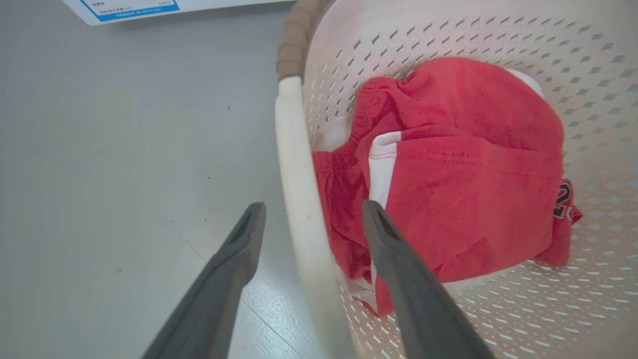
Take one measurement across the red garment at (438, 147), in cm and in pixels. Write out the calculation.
True size ≈ 16.3 cm
Edge pixels: (425, 63), (459, 280)
Size in the image = √((459 − 425)² + (280 − 63)²) = 220 px
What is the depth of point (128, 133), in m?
0.21
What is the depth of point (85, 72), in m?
0.21
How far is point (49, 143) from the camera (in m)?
0.20
